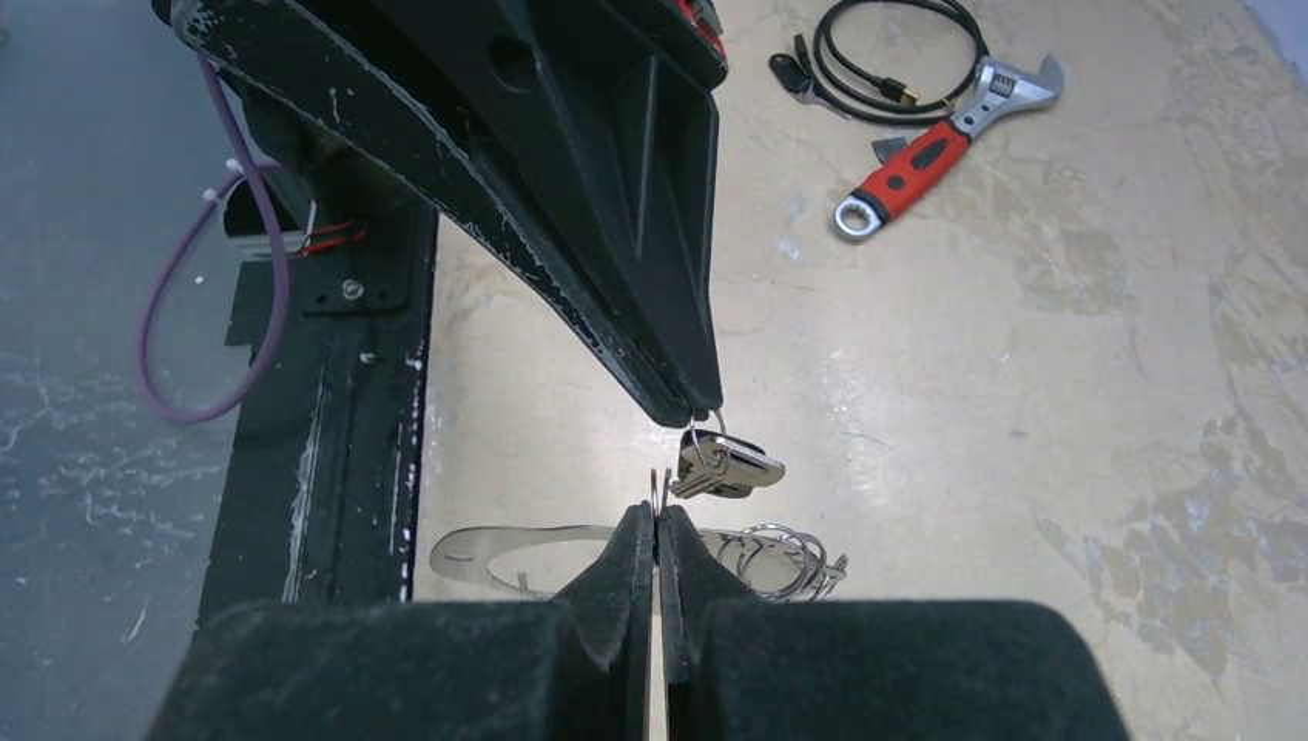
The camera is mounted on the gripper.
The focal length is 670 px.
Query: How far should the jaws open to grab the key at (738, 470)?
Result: 2.5 centimeters
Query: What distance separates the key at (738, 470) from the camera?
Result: 16.1 centimeters
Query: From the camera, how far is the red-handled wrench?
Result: 52.5 centimeters
